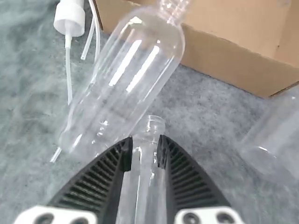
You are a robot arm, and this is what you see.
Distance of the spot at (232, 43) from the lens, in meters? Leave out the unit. 0.135
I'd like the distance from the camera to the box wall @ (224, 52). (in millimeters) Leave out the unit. 145
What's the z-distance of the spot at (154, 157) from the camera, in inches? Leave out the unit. 5.8
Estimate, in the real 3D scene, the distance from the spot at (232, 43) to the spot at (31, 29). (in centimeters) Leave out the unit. 16.6
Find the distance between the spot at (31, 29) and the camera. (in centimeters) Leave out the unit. 18.3
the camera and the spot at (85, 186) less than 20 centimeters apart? Yes.
